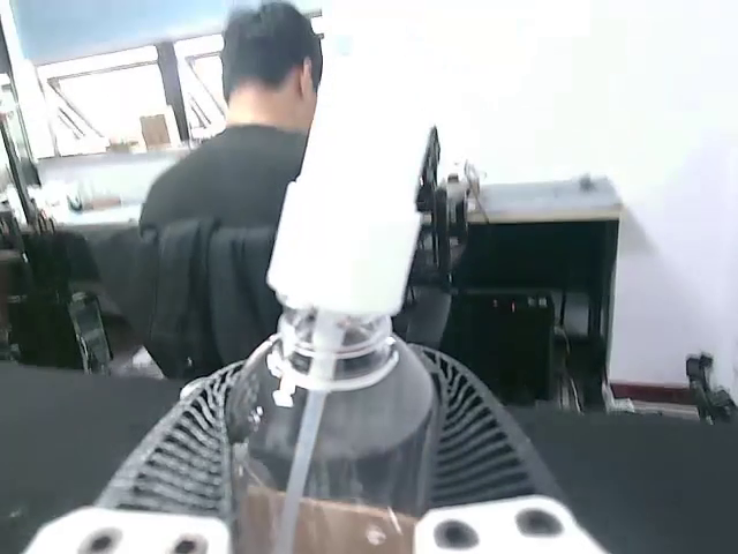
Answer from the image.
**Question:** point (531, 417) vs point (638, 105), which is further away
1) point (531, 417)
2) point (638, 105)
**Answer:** 2) point (638, 105)

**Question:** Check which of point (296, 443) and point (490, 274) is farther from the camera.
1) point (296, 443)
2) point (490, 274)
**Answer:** 2) point (490, 274)

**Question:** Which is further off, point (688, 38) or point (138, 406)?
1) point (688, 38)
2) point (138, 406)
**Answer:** 1) point (688, 38)

